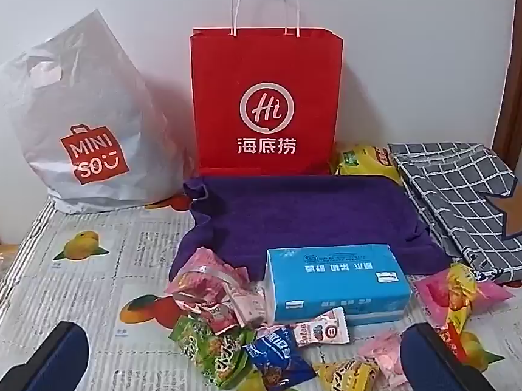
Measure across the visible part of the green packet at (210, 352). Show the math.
Actual size: about 7.6 cm
Edges: (177, 344), (249, 362)
Size in the image = sqrt((249 - 177)^2 + (362 - 344)^2) = 74 px
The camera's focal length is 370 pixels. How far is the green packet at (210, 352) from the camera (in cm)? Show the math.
Depth = focal length * actual size / size in the image = 370 * 7.6 / 74 = 38.0 cm
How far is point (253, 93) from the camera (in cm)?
54.7
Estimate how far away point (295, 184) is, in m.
0.623
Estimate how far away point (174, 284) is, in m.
0.404
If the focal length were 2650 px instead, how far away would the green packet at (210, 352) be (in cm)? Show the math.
Depth = focal length * actual size / size in the image = 2650 * 7.6 / 74 = 272.2 cm
